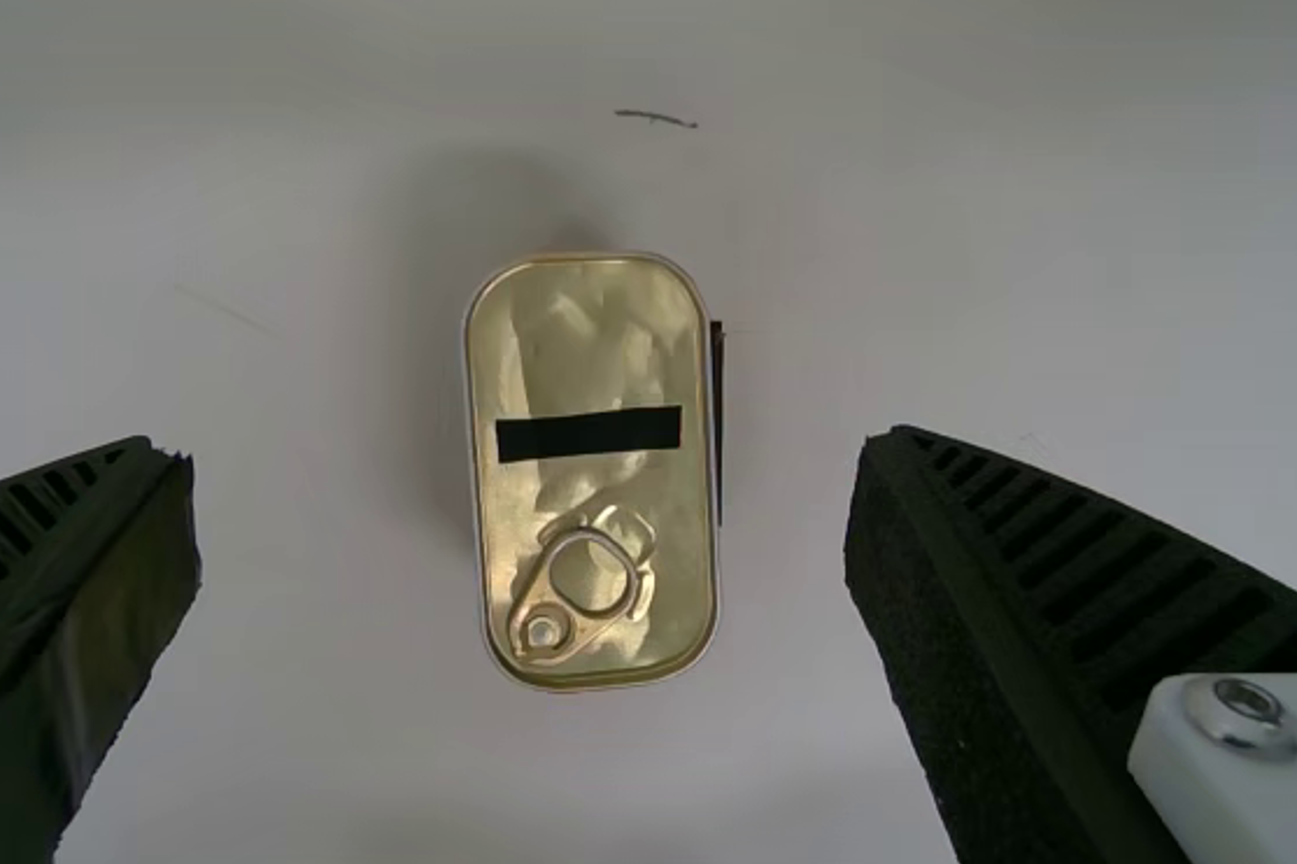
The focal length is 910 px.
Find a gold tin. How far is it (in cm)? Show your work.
Position in the image: (587, 345)
Opposite edges: (581, 254), (607, 684)
Size in pixels = sqrt((607 - 581)^2 + (684 - 254)^2) = 431 px
True size ≈ 9.6 cm
Depth = focal length * true size / size in pixels = 910 * 9.6 / 431 = 20.3 cm
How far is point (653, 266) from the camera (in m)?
0.201
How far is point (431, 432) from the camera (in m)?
0.247
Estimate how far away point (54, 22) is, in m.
0.227
